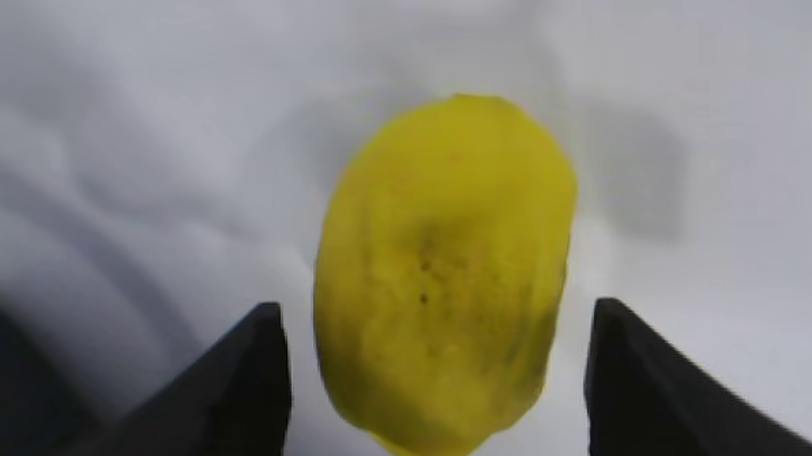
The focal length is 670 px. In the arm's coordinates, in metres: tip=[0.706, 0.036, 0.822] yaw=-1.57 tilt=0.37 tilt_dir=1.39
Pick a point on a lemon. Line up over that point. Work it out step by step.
Lemon: at (443, 274)
Where the gripper would land: (432, 346)
Gap right in the picture: about 0.006 m
Gap up in the picture: about 0.021 m
Picture right, in the arm's axes = (cos(yaw), sin(yaw)) = (cos(-1.57), sin(-1.57)) = (0.001, -1.000)
Picture up, in the arm's axes = (-sin(yaw), cos(yaw)) = (1.000, 0.001)
Move = gap right * picture right + gap up * picture up = 0.006 * (0.001, -1.000) + 0.021 * (1.000, 0.001) = (0.021, -0.006) m
Goal = tip + move = (0.706, 0.036) + (0.021, -0.006) = (0.727, 0.030) m
Distance to move = sqrt(0.021^2 + (-0.006)^2) = 0.022 m
Lined up to begin with (within 0.02 m)? 0.022 >= 0.02, so no
